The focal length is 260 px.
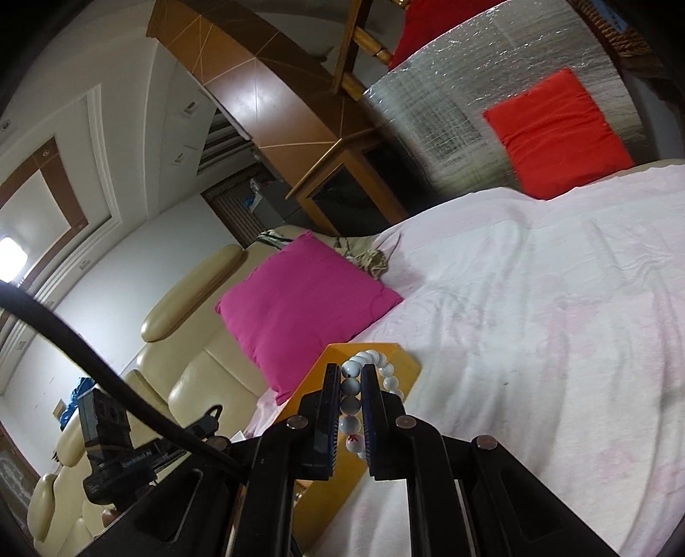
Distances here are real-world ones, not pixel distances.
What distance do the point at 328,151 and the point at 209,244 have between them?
154.62 inches

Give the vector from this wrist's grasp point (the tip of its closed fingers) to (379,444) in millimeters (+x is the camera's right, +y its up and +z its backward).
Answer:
(9, -8, 55)

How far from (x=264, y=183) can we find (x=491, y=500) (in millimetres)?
5030

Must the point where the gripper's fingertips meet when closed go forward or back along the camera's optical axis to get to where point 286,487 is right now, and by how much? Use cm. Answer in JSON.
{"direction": "back", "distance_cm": 7.6}

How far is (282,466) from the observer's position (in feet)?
0.197

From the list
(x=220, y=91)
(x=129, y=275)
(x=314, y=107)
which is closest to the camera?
(x=314, y=107)

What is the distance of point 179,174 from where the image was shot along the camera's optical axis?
306.5 centimetres

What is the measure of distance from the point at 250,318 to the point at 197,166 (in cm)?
405.5

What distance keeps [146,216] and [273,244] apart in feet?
12.639

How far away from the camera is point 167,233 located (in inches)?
141.86

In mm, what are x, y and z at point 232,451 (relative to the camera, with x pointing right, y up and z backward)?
(-37, -49, -70)

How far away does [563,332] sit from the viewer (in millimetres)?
230

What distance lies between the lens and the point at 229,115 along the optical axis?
1.006m

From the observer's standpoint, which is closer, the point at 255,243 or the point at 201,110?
the point at 255,243

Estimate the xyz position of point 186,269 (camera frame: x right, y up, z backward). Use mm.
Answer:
(-2614, 528, -3745)

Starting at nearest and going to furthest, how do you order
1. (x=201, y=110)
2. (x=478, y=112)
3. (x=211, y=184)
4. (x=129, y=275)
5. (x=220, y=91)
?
(x=478, y=112)
(x=220, y=91)
(x=201, y=110)
(x=129, y=275)
(x=211, y=184)

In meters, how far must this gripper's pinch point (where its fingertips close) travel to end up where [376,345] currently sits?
0.260

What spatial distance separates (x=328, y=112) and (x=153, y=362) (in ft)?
3.783

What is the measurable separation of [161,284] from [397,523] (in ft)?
14.605

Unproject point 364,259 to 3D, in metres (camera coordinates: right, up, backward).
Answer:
(0.055, 0.122, -0.745)

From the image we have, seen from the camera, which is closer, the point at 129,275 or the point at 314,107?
the point at 314,107

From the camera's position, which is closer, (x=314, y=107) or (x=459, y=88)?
(x=459, y=88)

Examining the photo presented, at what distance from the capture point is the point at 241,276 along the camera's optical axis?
3.059ft

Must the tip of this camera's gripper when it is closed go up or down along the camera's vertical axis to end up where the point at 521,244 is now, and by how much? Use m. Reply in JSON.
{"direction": "up", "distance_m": 0.147}

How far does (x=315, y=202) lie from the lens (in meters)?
1.135

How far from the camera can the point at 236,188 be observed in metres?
4.460

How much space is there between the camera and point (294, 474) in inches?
2.68
